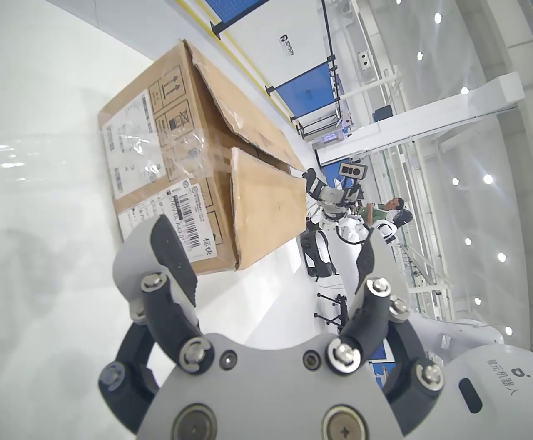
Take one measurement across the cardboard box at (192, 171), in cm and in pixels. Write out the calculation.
Real size ≈ 26.2 cm
Opposite edges: (122, 91), (264, 255)
Size in the image = √((264 - 122)² + (255 - 91)²) = 217 px
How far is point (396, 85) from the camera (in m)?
6.05
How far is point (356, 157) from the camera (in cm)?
675.5
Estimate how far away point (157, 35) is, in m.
1.24
